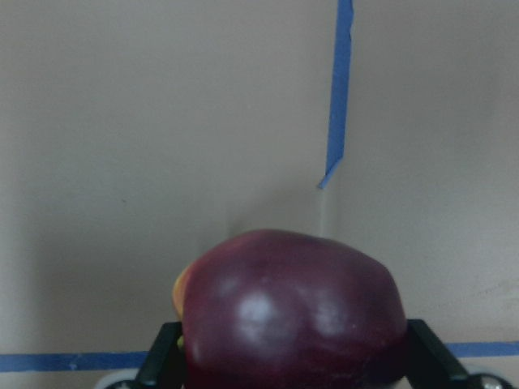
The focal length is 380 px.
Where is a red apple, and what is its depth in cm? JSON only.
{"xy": [284, 309], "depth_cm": 12.9}
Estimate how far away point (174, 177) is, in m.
0.191
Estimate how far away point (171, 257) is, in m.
0.195
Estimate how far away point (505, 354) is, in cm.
22.9
